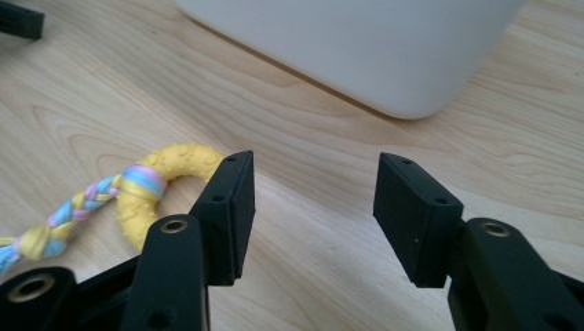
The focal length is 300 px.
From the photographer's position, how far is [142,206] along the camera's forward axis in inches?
6.38

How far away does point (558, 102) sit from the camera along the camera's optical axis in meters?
0.21

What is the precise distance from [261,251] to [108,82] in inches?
7.05

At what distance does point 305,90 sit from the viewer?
0.22 meters

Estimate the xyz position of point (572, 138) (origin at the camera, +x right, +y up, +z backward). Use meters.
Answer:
(0.186, 0.018, -0.197)

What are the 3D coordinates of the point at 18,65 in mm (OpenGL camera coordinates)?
(-220, 80, -240)

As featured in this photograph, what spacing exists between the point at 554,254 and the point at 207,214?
191 millimetres

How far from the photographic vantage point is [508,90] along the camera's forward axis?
217 millimetres

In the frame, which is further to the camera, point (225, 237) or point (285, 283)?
point (285, 283)

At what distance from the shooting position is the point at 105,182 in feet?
0.57

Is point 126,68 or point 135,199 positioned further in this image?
point 126,68

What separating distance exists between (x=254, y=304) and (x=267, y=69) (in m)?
0.17

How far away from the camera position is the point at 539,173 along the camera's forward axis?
0.19m

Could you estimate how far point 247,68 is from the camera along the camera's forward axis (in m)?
0.23

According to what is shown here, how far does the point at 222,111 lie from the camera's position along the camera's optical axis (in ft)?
0.70

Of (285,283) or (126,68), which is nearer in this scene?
(285,283)

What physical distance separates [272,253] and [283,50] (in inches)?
5.24
